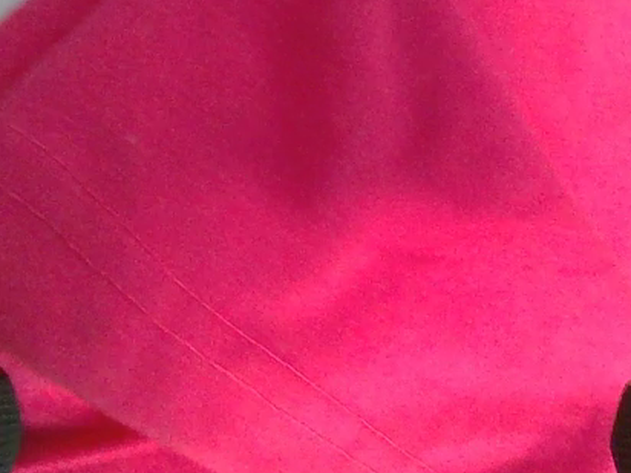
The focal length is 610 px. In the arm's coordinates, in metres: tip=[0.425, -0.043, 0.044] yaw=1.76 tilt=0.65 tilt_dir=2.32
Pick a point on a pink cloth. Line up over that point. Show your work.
Pink cloth: pixel (382, 118)
Spot straight below the gripper: (256, 361)
Offset right in the image ~ 0.027 m
Offset up in the image ~ 0.044 m
Image right, in the arm's axes = (cos(yaw), sin(yaw)) = (cos(1.76), sin(1.76)) = (-0.188, 0.982)
Image up, in the arm's axes = (-sin(yaw), cos(yaw)) = (-0.982, -0.188)
Move = offset right * image right + offset up * image up = 0.027 * (-0.188, 0.982) + 0.044 * (-0.982, -0.188) = (-0.048, 0.018) m
Goal = tip + move = (0.425, -0.043) + (-0.048, 0.018) = (0.377, -0.025) m
Length of the move = sqrt((-0.048)**2 + 0.018**2) = 0.051 m
Lined up before the move (within 0.02 m)? 0.051 >= 0.02, so no
